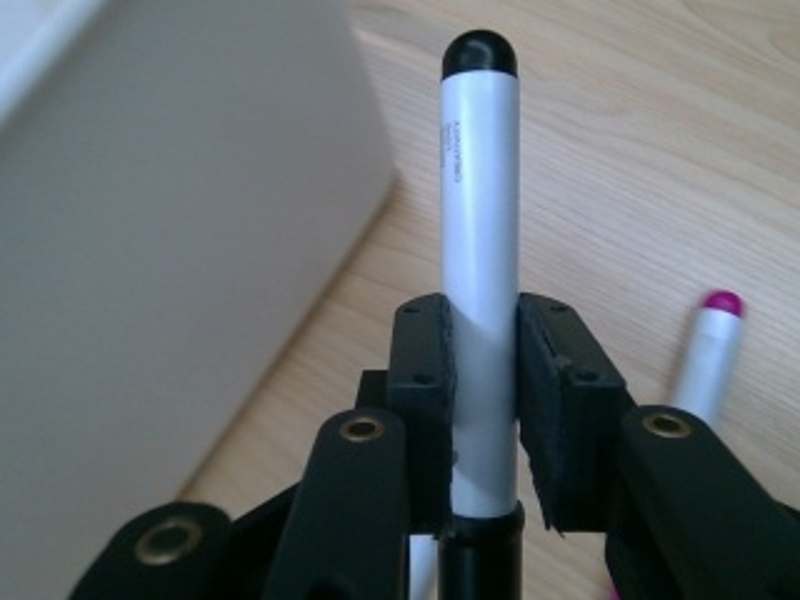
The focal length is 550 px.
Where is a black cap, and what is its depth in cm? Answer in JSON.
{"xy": [481, 51], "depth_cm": 9.1}
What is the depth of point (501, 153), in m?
0.090
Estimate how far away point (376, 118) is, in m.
0.184
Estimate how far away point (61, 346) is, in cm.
11.9
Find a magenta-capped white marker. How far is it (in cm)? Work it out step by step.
Position in the image: (721, 316)
Edges: (689, 349), (732, 361)
Size in the image = sqrt((732 - 689)^2 + (361 - 349)^2) = 45 px
Real size: about 1.5 cm
Depth = focal length * real size / size in the image = 550 * 1.5 / 45 = 18.3 cm
